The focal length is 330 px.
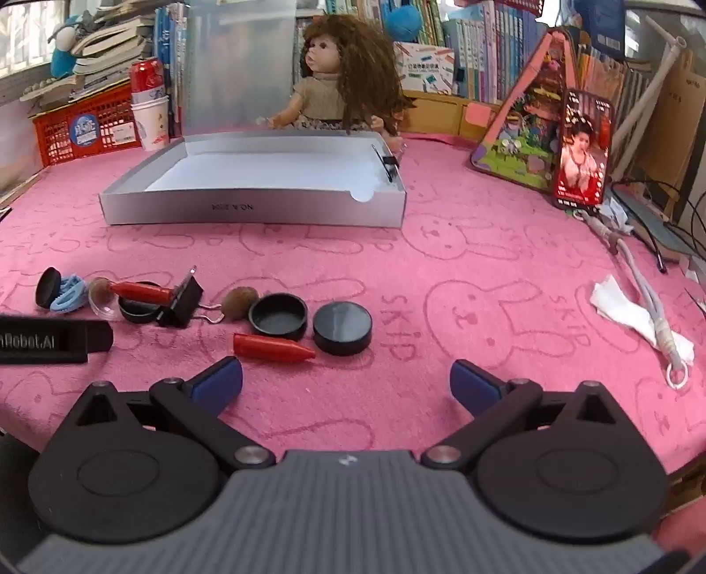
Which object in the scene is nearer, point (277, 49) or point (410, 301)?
point (410, 301)

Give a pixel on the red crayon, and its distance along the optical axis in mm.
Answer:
[273,348], 166 mm

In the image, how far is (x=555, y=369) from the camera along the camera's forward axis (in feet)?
0.559

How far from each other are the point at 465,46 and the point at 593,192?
376 millimetres

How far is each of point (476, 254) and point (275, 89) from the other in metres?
0.498

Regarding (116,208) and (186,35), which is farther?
(186,35)

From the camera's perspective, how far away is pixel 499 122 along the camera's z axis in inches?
15.39

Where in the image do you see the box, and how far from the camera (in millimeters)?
[251, 207], 270 millimeters

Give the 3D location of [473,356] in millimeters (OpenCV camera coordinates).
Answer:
(72, 43, 180)

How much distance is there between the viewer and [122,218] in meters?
0.270

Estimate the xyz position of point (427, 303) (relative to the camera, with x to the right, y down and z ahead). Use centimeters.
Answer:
(5.2, 1.4, 21.5)

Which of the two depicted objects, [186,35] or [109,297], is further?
[186,35]

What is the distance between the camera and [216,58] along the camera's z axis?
49.6 cm

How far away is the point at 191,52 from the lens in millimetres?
479

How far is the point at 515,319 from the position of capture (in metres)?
0.205

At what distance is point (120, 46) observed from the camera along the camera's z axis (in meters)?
0.410

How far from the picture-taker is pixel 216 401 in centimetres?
10.5

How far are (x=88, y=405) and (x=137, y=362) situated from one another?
109 millimetres

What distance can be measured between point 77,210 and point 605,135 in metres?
0.700
